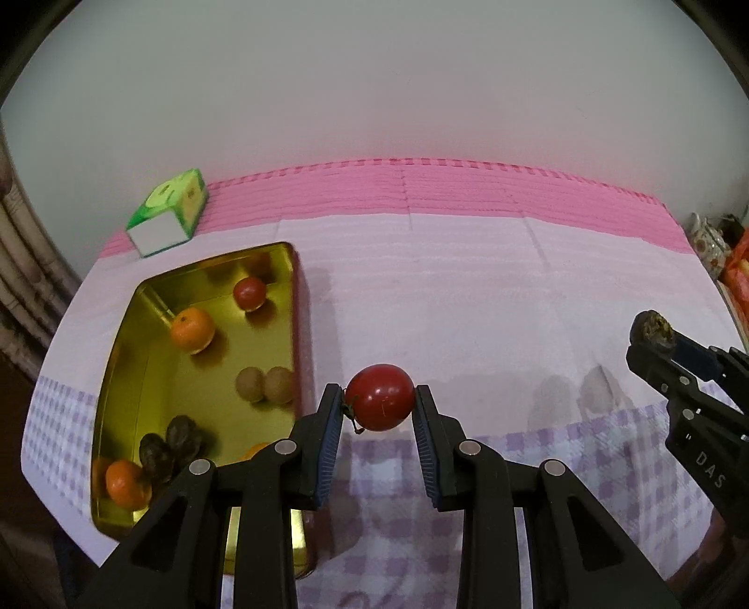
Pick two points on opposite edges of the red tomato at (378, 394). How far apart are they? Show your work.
Physical size ~ 2.9 cm
Opposite edges: (375, 364), (382, 431)
Apparent size = sqrt((382 - 375)**2 + (431 - 364)**2) = 67 px
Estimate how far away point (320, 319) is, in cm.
23.6
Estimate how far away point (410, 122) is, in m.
0.355
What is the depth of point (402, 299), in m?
0.240
